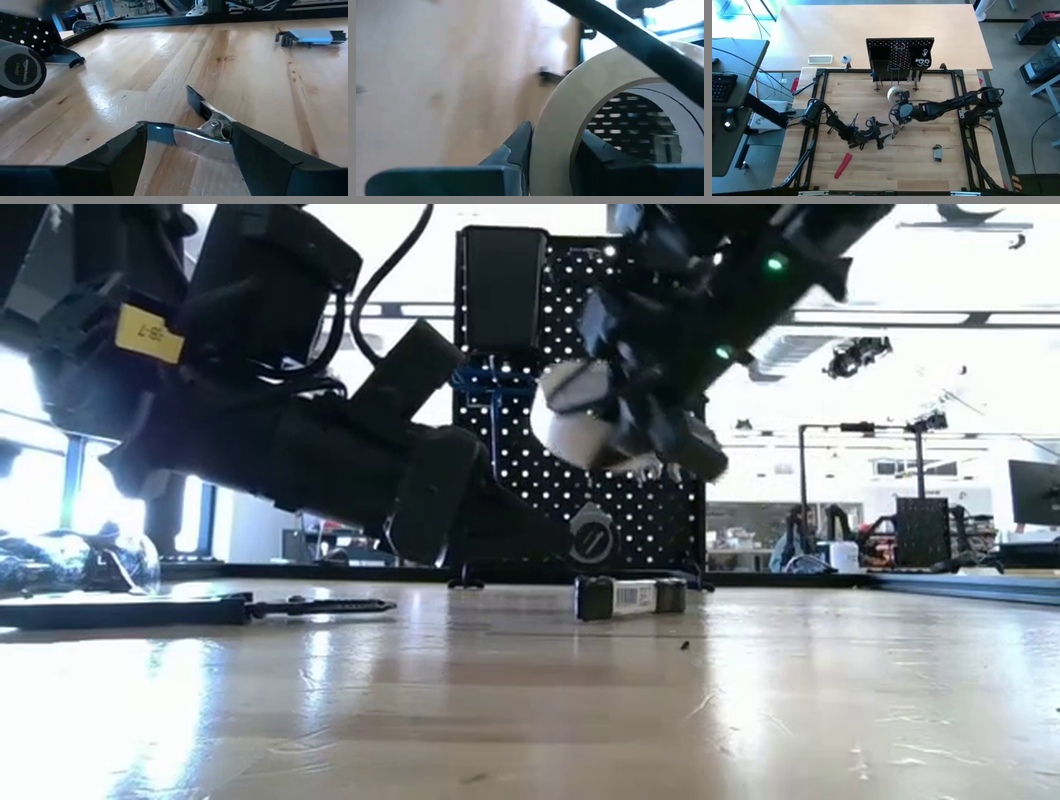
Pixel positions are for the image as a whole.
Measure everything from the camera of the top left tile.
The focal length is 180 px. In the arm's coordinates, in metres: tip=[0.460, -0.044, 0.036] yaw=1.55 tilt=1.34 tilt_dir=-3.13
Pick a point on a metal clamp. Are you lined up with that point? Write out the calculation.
Metal clamp: pixel (209, 121)
Going straight down, the gripper lands at: (195, 171)
Offset right in the image ≈ 0.014 m
Offset up in the image ≈ 0.029 m
Image right, in the arm's axes = (cos(yaw), sin(yaw)) = (cos(1.55), sin(1.55)) = (0.021, 1.000)
Image up, in the arm's axes = (-sin(yaw), cos(yaw)) = (-1.000, 0.021)
Move = offset right × image right + offset up × image up = 0.014 × (0.021, 1.000) + 0.029 × (-1.000, 0.021) = (-0.029, 0.015) m
New position = tip + move = (0.460, -0.044) + (-0.029, 0.015) = (0.431, -0.029) m
Length of the move = √((-0.029)² + 0.015²) = 0.033 m
Lined up (within 0.02 m)? 0.033 ≥ 0.02, so no
